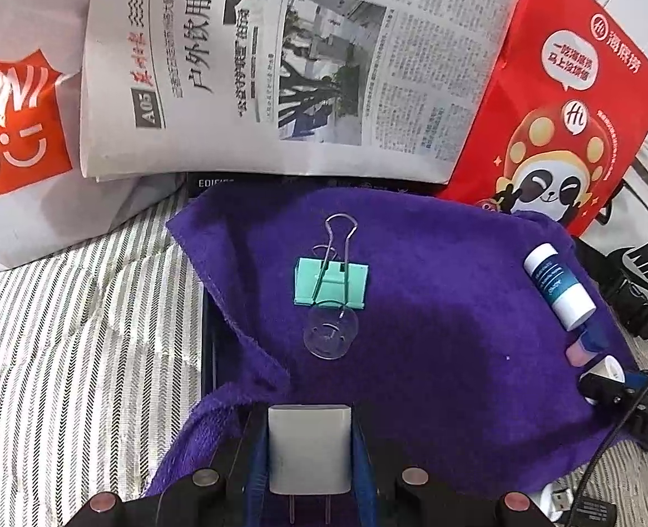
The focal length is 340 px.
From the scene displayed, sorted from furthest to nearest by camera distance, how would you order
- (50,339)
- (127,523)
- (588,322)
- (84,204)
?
1. (588,322)
2. (84,204)
3. (50,339)
4. (127,523)

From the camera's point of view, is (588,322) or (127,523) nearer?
(127,523)

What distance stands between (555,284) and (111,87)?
1.070 feet

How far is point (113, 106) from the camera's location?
0.104m

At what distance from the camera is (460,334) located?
0.692 ft

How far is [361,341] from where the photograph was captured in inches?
7.50

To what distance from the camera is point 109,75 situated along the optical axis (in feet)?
0.337

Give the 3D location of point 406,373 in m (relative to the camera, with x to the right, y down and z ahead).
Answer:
(0.047, 0.060, 0.182)

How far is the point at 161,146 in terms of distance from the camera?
0.406 feet

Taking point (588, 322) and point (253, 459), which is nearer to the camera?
point (253, 459)

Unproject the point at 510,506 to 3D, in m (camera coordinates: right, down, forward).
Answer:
(0.045, 0.054, 0.056)

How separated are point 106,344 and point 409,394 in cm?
17.3

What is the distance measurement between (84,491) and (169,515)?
104 mm

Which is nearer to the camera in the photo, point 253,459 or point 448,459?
point 253,459

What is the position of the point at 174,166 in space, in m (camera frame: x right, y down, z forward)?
(-0.063, -0.045, 0.135)

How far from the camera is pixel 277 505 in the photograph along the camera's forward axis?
4.36 inches

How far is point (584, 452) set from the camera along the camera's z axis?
0.423ft

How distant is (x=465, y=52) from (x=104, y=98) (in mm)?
225

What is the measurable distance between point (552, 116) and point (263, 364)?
0.990ft

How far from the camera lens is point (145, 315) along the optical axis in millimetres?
180

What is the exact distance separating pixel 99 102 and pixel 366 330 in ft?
0.587

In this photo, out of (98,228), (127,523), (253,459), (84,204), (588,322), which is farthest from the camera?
(588,322)

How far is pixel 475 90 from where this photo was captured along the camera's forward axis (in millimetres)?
221
